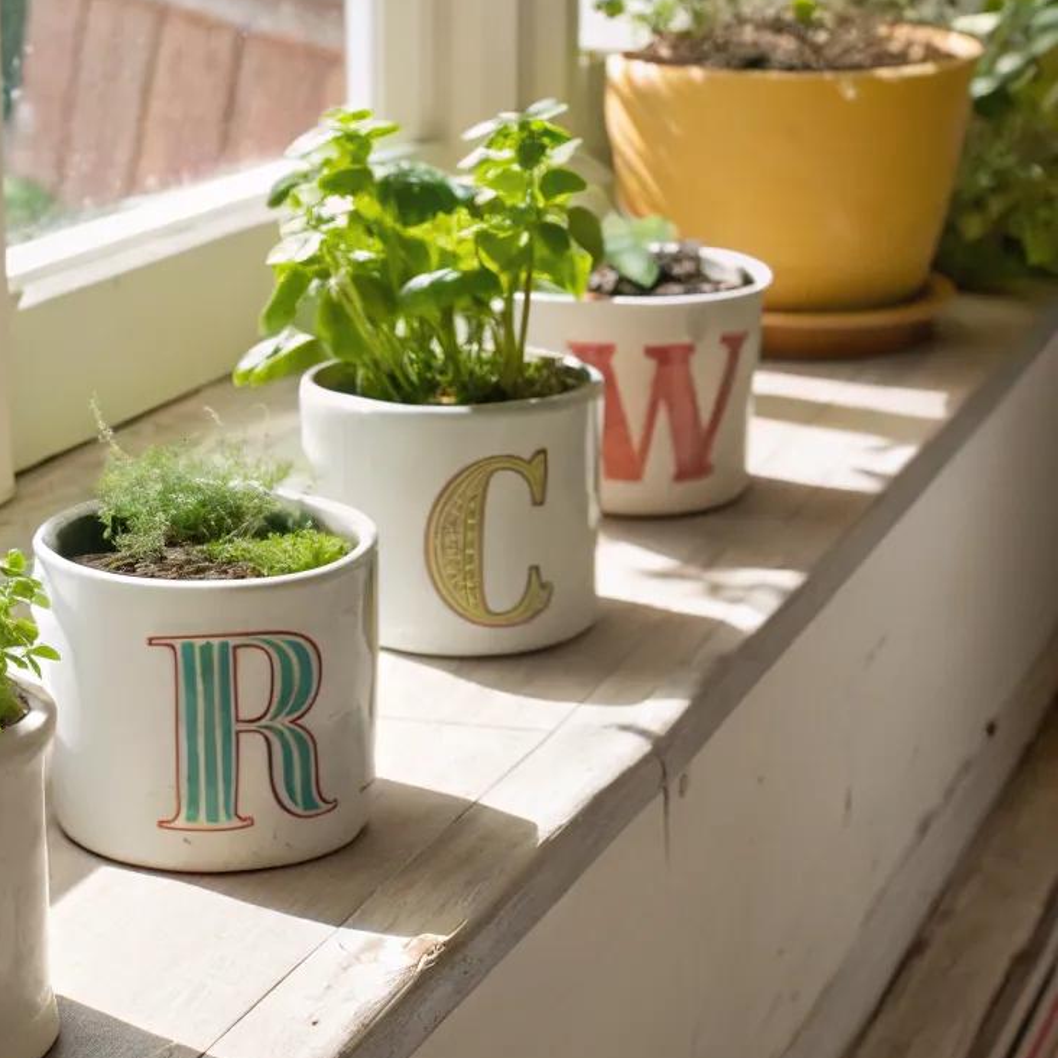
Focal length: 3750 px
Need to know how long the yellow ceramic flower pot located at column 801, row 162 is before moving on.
~0.15 metres
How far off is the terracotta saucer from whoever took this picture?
~1.72 metres
